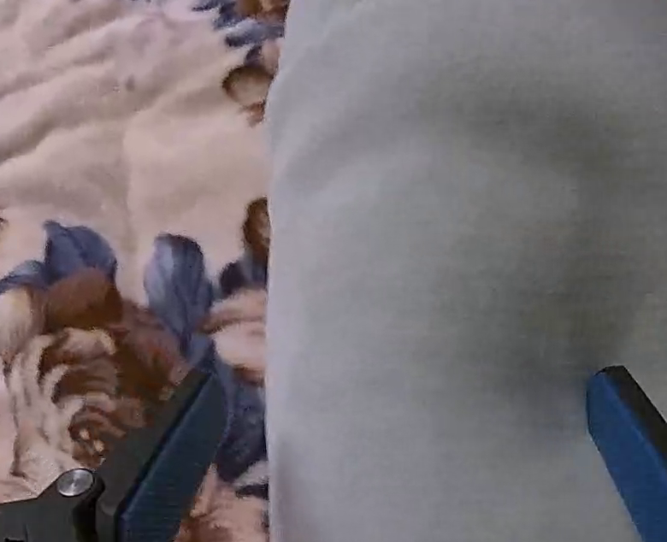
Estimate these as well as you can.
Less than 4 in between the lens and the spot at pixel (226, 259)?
no

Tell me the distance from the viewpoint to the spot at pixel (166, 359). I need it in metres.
Estimated at 0.214 m.

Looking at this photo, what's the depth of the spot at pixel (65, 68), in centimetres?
27.3 cm.

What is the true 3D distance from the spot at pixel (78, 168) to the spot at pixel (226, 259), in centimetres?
Somewhere around 10.5 cm.

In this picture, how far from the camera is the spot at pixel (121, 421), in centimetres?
About 20.6 cm from the camera.

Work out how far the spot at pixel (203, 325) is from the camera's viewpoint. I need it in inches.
The camera is 8.5 in from the spot at pixel (203, 325).

